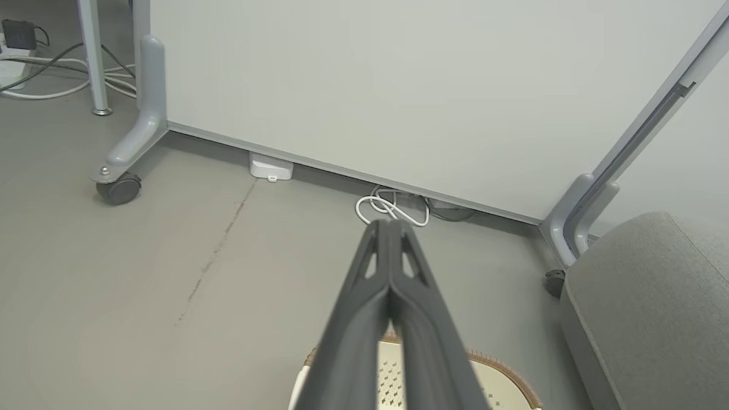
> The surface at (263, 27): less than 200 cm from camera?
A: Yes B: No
A
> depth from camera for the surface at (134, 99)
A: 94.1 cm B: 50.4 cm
A
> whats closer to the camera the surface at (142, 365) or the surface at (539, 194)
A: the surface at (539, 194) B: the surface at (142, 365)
B
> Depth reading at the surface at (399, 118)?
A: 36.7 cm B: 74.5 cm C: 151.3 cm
B
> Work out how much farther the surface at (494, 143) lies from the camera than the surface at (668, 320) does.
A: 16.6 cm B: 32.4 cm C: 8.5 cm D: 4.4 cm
B
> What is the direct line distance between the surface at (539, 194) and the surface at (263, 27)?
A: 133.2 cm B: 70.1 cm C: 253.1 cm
B
